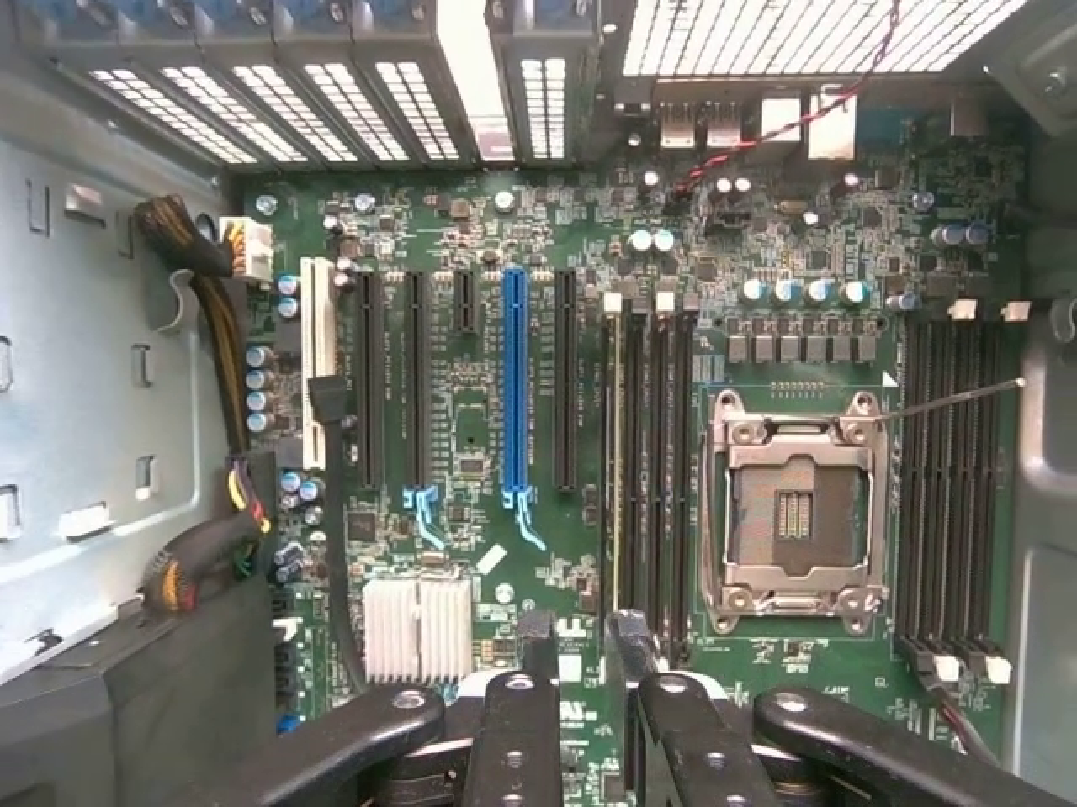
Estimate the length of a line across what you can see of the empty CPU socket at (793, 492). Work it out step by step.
True span ~ 8.5 cm
Endpoints: (792, 615), (794, 415)
Apparent span = sqrt((794 - 792)**2 + (615 - 415)**2) = 200 px
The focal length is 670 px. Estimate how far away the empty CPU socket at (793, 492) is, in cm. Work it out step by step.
Depth = focal length * true span / apparent span = 670 * 8.5 / 200 = 28.5 cm
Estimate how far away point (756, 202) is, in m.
0.273
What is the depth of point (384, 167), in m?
0.273
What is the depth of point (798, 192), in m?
0.273
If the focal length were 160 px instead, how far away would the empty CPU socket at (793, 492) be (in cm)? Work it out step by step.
Depth = focal length * true span / apparent span = 160 * 8.5 / 200 = 6.8 cm
